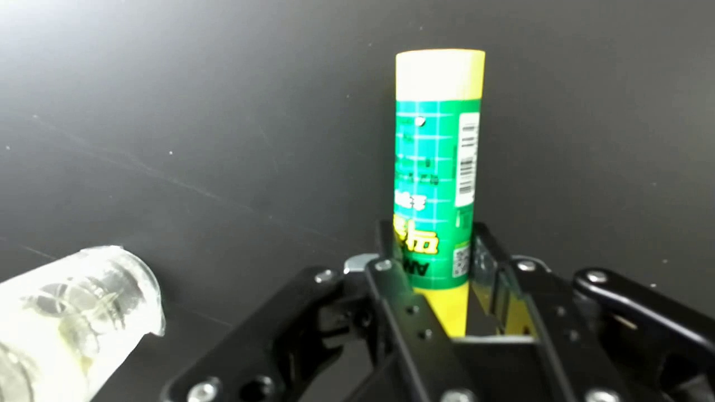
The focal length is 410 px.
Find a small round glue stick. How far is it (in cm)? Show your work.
Position in the image: (435, 172)
Edges: (394, 189), (475, 193)
Apparent size = sqrt((475 - 394)^2 + (193 - 189)^2) = 81 px
Physical size: about 3.0 cm
Distance = focal length * physical size / apparent size = 410 * 3.0 / 81 = 15.2 cm
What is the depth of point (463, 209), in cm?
15.2
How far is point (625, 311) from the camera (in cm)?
10.8
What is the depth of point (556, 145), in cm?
18.5
